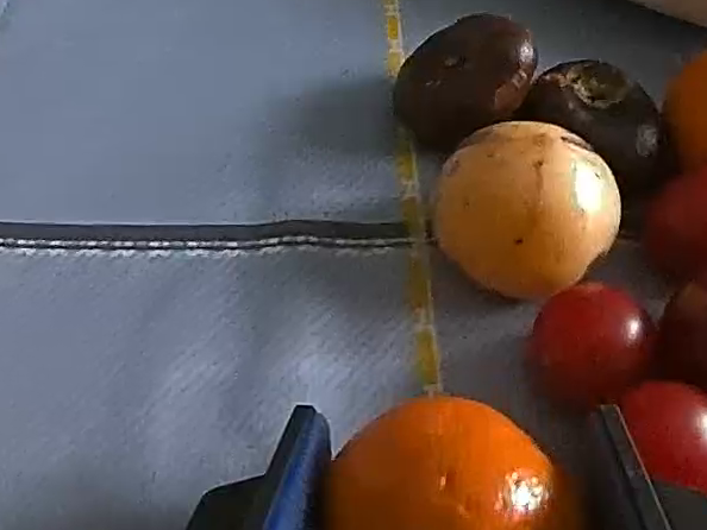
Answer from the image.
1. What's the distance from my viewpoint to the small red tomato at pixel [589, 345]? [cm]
15.0 centimetres
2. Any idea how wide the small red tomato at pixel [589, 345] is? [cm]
2.7 centimetres
